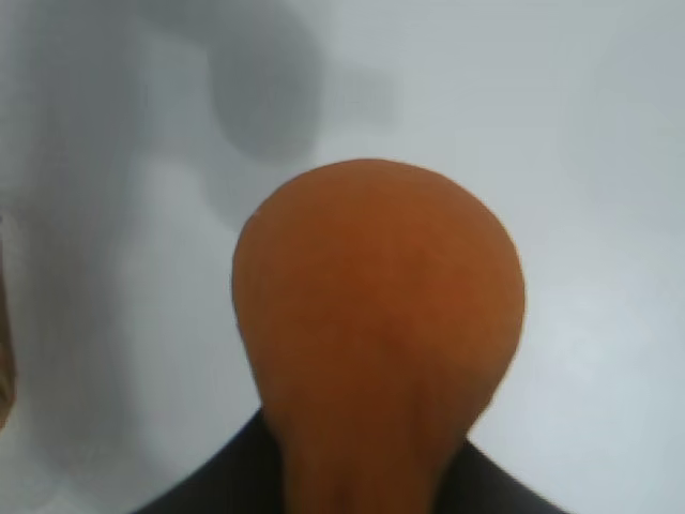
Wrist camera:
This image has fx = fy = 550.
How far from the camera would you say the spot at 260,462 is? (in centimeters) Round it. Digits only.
8
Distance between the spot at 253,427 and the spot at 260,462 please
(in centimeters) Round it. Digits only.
1
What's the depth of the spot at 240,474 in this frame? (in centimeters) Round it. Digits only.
7
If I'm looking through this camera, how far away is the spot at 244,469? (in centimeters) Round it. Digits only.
7
